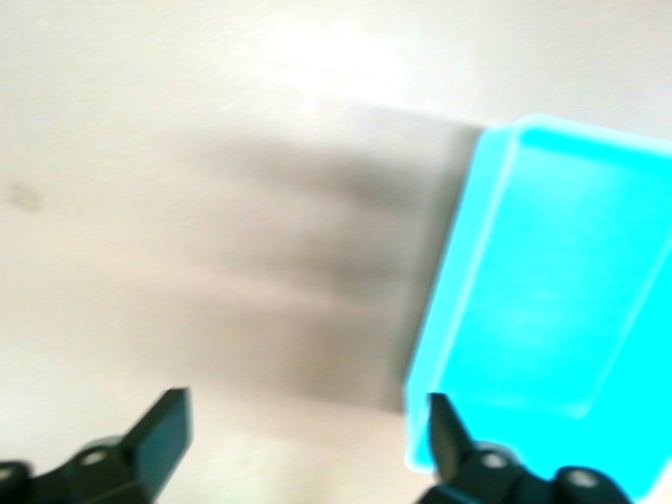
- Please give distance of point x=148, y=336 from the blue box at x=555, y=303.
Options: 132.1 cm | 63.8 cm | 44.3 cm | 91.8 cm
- 44.3 cm
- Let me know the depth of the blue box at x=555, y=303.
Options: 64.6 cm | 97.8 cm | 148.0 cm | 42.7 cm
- 42.7 cm
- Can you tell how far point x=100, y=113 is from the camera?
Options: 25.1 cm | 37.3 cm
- 37.3 cm
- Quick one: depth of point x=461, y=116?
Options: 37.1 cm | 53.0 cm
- 37.1 cm
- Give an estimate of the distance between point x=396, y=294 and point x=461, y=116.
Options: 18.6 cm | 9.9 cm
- 18.6 cm
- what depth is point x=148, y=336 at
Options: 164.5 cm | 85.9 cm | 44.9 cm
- 44.9 cm
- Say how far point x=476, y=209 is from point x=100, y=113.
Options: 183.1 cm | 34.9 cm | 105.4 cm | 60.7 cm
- 34.9 cm
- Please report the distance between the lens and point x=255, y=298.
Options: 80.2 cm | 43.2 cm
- 43.2 cm
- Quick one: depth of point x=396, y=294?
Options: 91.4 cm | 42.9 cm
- 42.9 cm
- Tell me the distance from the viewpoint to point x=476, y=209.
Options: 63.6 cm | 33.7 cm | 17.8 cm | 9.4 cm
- 33.7 cm
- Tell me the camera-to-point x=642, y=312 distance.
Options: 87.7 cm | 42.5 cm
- 42.5 cm
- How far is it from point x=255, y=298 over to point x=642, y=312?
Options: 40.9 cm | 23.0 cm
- 40.9 cm
